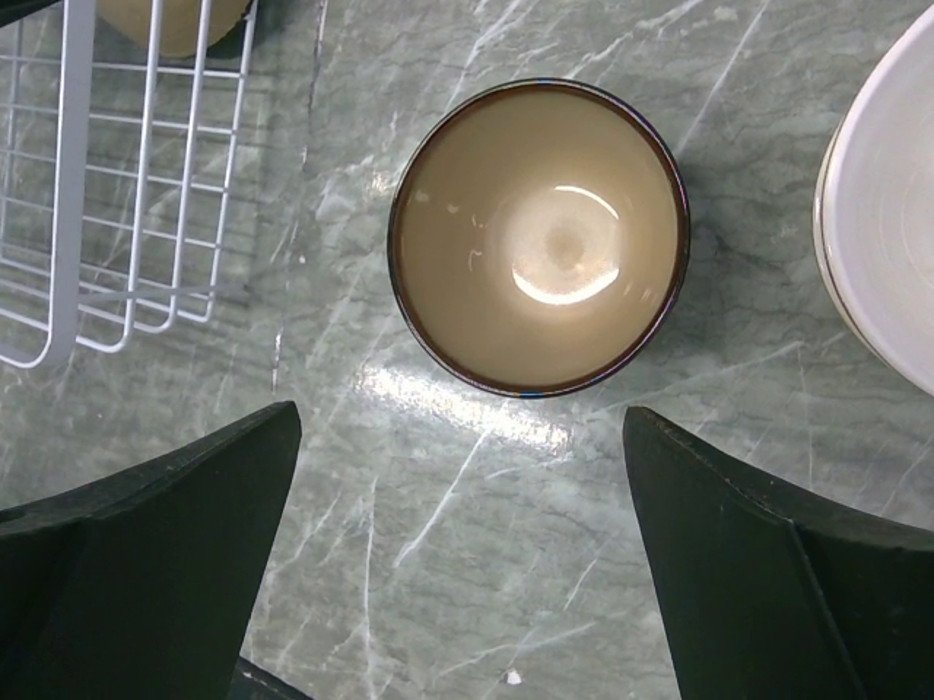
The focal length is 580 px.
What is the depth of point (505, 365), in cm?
22.2
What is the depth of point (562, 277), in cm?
24.9
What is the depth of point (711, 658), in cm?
9.2
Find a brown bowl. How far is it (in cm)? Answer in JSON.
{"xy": [540, 219], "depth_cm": 24.9}
